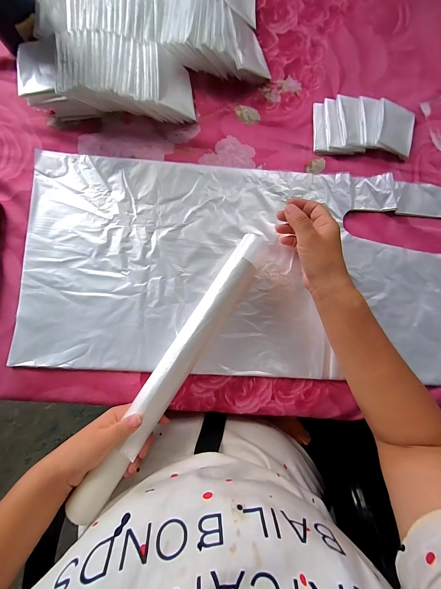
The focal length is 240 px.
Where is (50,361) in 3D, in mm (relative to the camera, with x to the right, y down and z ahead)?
(-231, 91, 320)

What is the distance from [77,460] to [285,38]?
2.198ft

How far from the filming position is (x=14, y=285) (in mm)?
327

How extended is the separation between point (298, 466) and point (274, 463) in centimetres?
4.7

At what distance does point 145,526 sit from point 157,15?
1.986 feet

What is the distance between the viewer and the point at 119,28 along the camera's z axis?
330 millimetres

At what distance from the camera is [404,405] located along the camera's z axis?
9.72 inches

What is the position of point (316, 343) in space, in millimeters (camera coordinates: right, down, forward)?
(135, 69, 333)

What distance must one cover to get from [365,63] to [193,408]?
2.003ft

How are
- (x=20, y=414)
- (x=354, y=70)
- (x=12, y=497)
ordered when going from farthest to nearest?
(x=20, y=414) → (x=354, y=70) → (x=12, y=497)

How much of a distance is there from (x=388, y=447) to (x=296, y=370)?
124 millimetres

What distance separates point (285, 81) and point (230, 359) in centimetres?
44.7

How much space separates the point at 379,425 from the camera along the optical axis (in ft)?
0.88

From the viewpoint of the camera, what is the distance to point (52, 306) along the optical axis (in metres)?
0.32

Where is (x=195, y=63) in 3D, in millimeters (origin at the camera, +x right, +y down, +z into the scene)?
(-38, -348, 356)

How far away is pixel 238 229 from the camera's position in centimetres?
34.8

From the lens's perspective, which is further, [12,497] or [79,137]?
[79,137]

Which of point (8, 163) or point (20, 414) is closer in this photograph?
point (8, 163)

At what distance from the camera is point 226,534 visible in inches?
7.35

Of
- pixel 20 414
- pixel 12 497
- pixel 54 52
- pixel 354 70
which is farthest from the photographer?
pixel 20 414

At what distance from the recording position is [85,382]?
325 millimetres

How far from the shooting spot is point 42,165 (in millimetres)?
342

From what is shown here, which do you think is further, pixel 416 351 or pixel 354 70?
pixel 354 70
